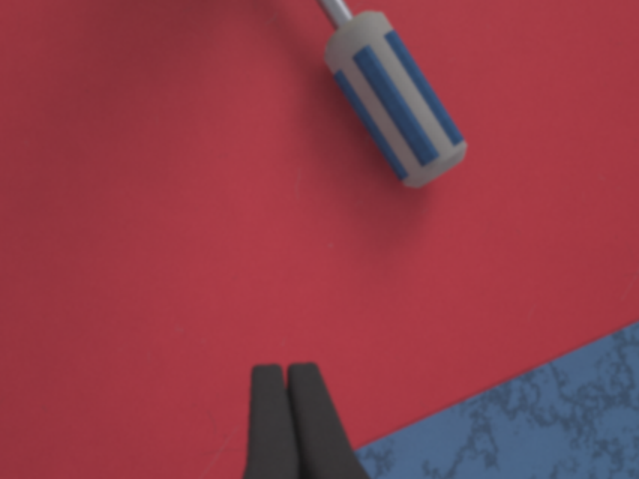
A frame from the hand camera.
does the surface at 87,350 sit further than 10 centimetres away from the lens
Yes
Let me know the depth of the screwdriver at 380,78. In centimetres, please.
Approx. 17.6 centimetres
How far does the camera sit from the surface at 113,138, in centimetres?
Approx. 16.7 centimetres
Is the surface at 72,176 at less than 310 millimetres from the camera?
Yes
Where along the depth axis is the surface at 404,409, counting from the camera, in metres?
Approx. 0.182 metres
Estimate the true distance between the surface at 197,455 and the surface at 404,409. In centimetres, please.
Approx. 6.8 centimetres
